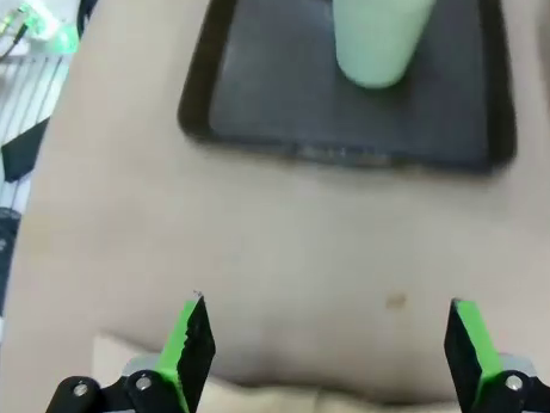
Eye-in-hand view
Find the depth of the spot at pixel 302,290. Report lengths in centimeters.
33.1cm
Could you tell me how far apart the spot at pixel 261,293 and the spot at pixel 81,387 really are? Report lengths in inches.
9.7in
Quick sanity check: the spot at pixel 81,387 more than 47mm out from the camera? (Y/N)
Y
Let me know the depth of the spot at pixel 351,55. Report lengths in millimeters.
332mm
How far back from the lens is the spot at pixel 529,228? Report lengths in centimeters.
31.8cm
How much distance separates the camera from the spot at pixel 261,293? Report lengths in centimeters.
33.4cm
